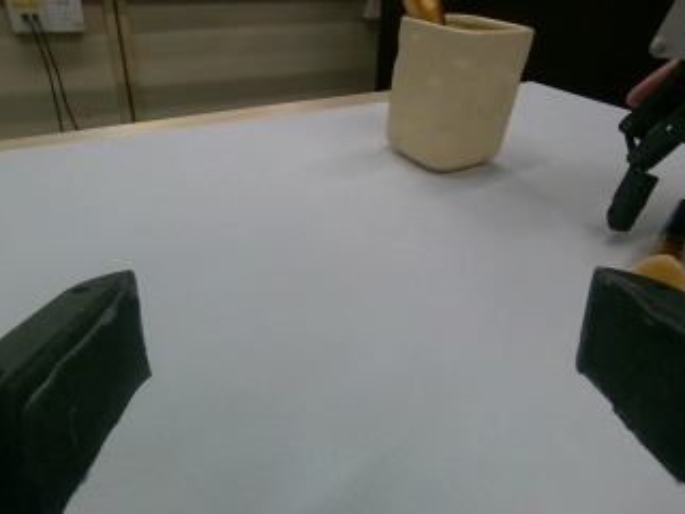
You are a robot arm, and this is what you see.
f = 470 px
When you look at this photo, can you tell me which of the two, pixel (439,20) or pixel (559,292), is positioned farther away from the camera that took it? Answer in a sentence.

The more distant is pixel (439,20).

whether pixel (253,382) is farther from the viewer than pixel (617,93)
True or false?

false

Find which of pixel (157,273) and pixel (260,187) lies farther from the camera. Answer in a sentence.

Pixel (260,187) is deeper.

Estimate the camera's range to pixel (506,311). A rough figure will do. Tell me briefly.

Roughly 25 centimetres from the viewpoint.

Compute the norm of the vector from pixel (439,20) to pixel (506,311). A rough figure will do. Answer in a sentence.

I get 24 centimetres.

dist pixel (260,187) to pixel (253,382)? A rough figure will do. Tell me briefly.

Straight line: 18 centimetres.

